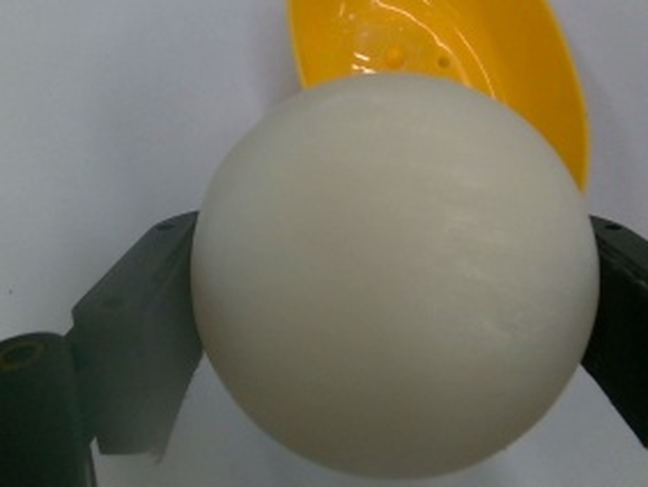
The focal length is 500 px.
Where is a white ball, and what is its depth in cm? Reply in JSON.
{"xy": [396, 258], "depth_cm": 6.8}
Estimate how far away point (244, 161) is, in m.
0.07
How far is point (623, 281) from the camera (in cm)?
7.7
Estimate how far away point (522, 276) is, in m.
0.07
